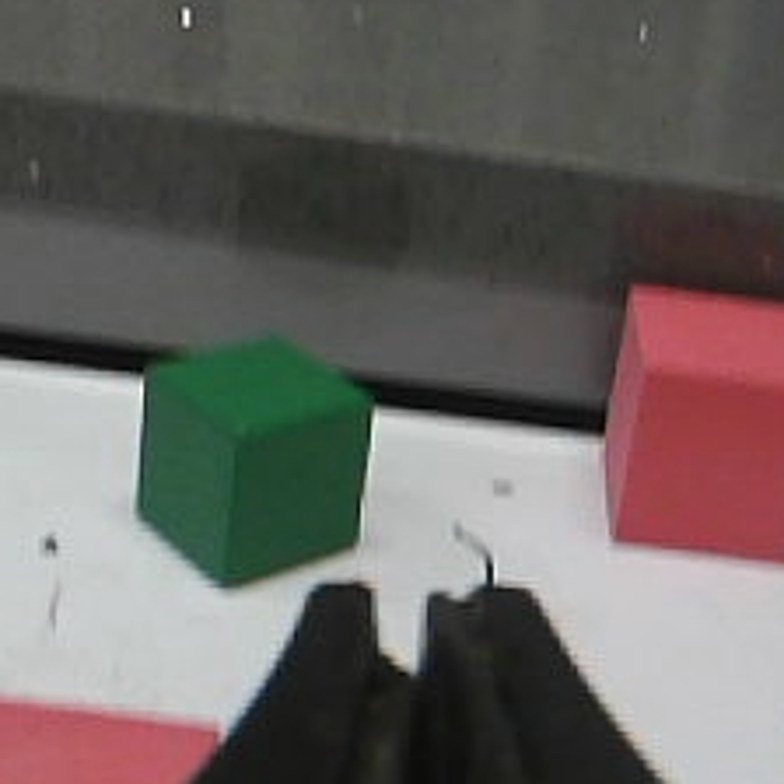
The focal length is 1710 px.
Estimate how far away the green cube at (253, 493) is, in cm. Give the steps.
Actual size: about 6.9 cm
Edge pixels: (253, 341), (253, 579)
Apparent size = 579 - 341 = 238 px
Distance from the camera = focal length * actual size / apparent size = 1710 * 6.9 / 238 = 49.6 cm
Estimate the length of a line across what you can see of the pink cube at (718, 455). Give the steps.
Actual size: about 8.3 cm
Edge pixels: (706, 551), (739, 298)
Apparent size = sqrt((739 - 706)^2 + (551 - 298)^2) = 255 px
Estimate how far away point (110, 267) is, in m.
0.583
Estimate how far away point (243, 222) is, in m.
0.572
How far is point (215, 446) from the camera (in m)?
0.466
